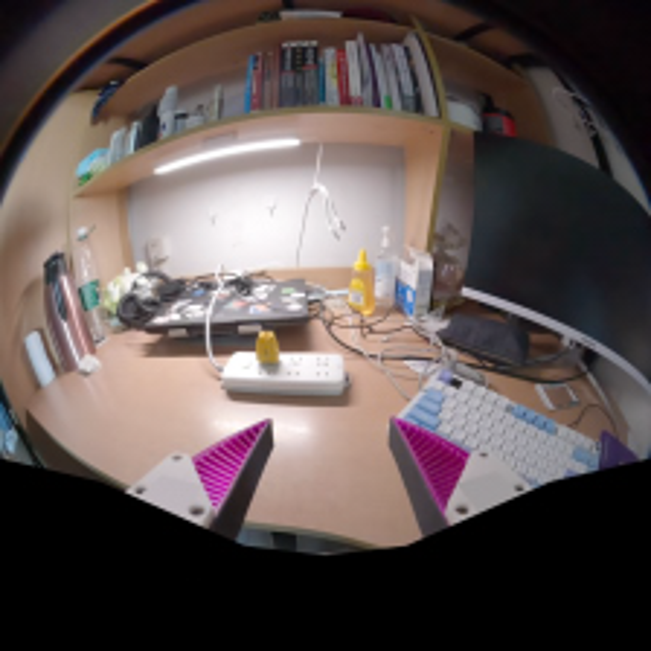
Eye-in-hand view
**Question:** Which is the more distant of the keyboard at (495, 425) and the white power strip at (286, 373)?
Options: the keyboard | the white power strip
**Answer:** the white power strip

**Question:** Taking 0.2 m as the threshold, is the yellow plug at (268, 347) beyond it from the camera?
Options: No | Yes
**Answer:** Yes

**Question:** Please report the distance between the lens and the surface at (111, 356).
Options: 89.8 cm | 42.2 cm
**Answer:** 42.2 cm

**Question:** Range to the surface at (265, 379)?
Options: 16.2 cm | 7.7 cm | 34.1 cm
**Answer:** 34.1 cm

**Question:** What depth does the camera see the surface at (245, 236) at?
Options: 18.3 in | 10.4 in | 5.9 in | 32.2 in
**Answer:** 32.2 in

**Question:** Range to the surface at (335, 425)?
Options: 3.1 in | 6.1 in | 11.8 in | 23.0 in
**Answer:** 11.8 in

